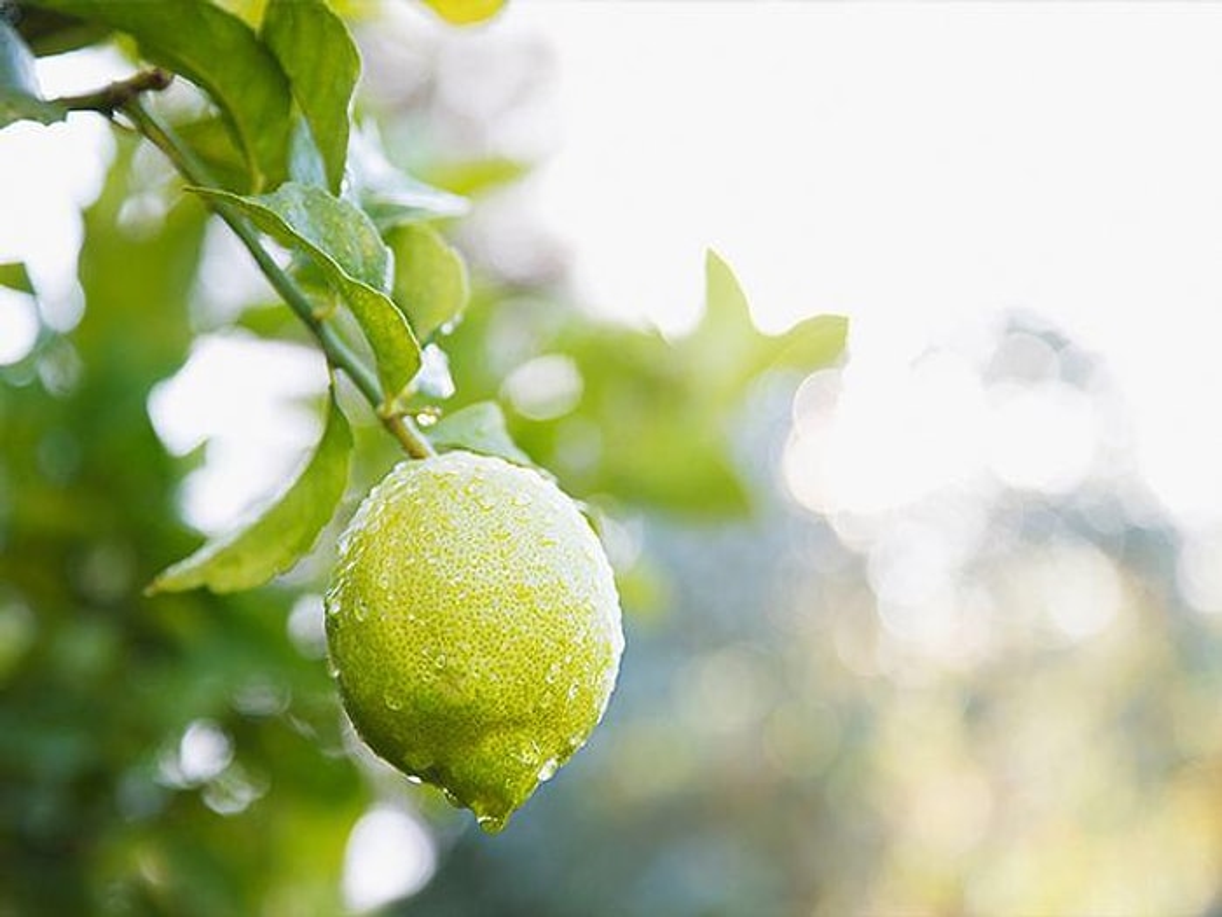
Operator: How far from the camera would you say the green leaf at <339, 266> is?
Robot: about 474 millimetres
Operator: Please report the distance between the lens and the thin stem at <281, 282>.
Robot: about 527 millimetres
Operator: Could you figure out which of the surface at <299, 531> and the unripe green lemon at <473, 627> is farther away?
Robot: the surface at <299, 531>
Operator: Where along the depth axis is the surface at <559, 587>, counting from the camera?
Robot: about 486 millimetres
